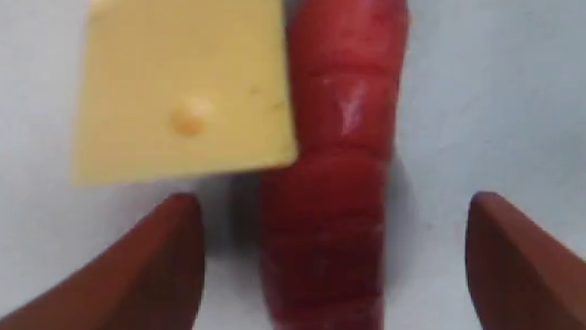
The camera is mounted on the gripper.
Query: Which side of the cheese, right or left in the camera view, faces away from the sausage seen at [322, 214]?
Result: left
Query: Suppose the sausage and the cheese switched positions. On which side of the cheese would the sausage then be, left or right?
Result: left
